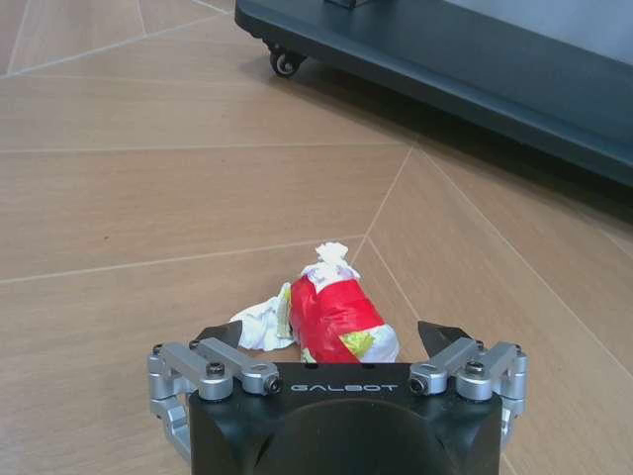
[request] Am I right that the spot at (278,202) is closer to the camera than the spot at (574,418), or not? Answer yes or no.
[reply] no
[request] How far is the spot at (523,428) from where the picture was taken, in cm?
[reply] Looking through the camera, the spot at (523,428) is about 24.8 centimetres away.
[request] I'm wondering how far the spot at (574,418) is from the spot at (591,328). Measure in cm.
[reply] The vector from the spot at (591,328) to the spot at (574,418) has a length of 9.8 centimetres.
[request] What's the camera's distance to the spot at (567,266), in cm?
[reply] The z-distance from the camera to the spot at (567,266) is 37.6 centimetres.
